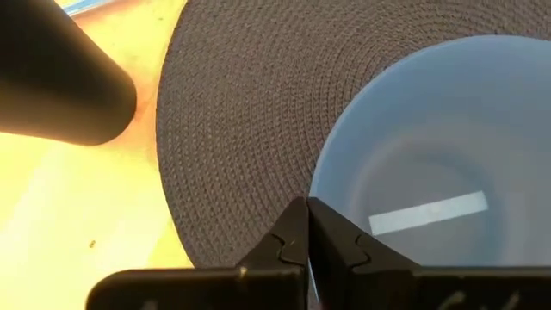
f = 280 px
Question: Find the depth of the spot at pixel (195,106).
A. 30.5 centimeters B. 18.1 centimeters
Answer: B

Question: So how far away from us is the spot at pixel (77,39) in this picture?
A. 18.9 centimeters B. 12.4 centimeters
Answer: B

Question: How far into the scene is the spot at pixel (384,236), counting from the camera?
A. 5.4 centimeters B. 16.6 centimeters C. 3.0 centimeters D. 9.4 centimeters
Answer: B

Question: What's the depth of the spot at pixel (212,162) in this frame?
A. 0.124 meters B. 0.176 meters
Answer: B

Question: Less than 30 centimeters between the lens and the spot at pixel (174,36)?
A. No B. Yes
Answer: B

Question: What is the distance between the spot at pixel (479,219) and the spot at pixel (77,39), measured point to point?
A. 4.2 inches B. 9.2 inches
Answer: B

